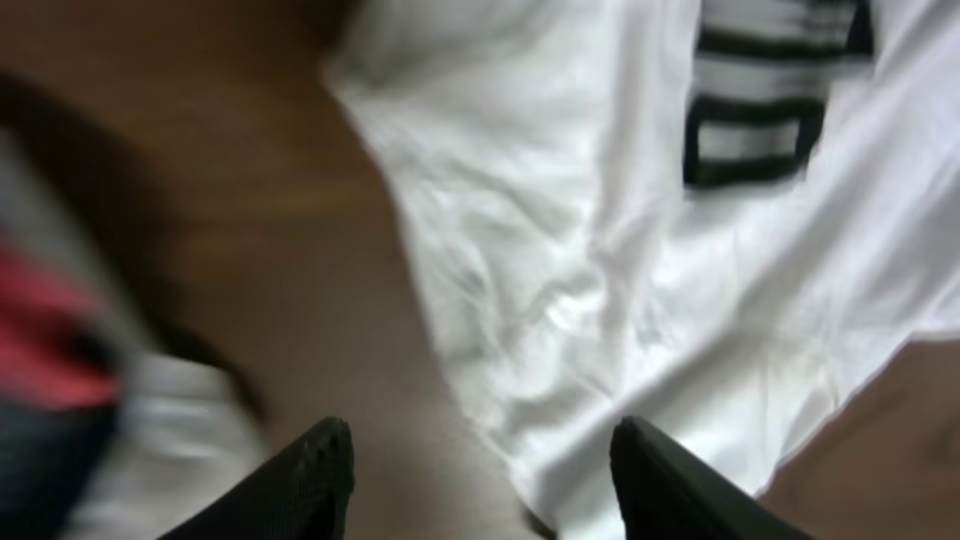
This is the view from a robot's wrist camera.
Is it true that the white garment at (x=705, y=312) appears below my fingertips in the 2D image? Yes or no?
no
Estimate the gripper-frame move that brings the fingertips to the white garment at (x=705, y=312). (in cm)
right: 11.3 centimeters / down: 5.6 centimeters / forward: 14.2 centimeters
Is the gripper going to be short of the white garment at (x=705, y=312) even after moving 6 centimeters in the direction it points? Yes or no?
yes
